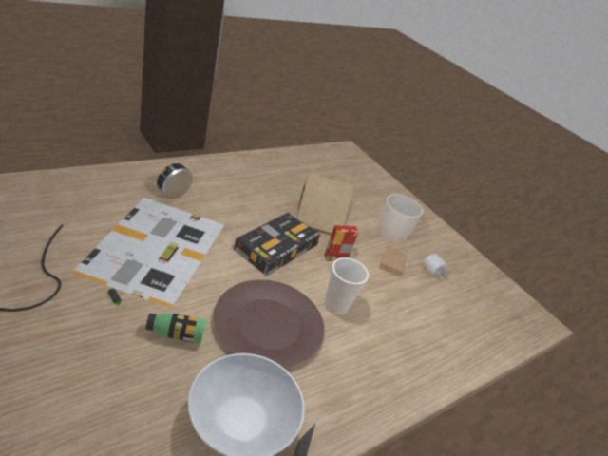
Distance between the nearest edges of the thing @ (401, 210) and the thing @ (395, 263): 3cm
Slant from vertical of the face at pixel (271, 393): 53°
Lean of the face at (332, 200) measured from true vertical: 48°
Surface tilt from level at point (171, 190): 89°
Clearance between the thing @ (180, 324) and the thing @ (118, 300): 7cm
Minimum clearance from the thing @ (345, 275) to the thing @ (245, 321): 3cm
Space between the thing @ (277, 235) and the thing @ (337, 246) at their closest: 3cm
